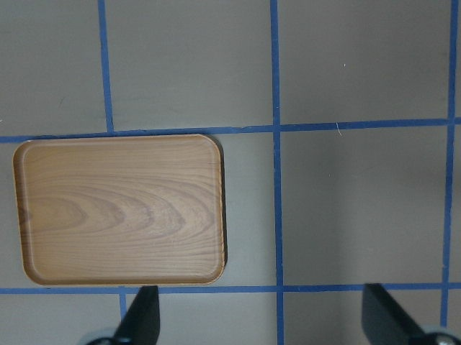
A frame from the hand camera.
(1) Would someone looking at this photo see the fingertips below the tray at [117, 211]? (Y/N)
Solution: Y.
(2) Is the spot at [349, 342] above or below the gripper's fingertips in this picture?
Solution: Below.
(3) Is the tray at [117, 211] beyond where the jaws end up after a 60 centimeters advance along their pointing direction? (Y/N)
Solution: N.
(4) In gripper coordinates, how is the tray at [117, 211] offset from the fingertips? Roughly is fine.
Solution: Left by 19 centimeters, then down by 4 centimeters, then forward by 34 centimeters.
